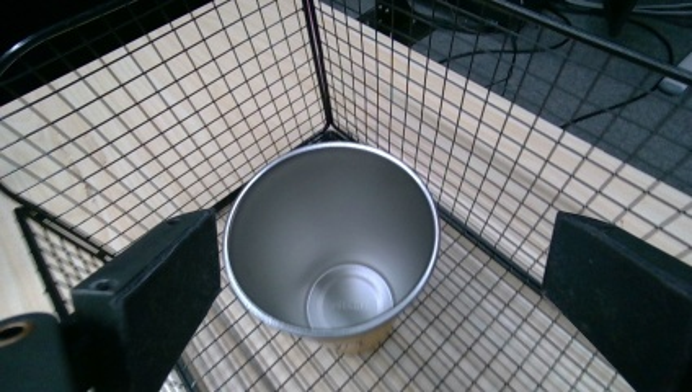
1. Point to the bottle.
no bottle in this image
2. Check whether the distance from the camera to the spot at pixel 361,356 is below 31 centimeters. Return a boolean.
true
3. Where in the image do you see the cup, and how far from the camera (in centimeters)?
330,237, 22.2 centimeters
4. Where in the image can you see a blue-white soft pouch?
not found
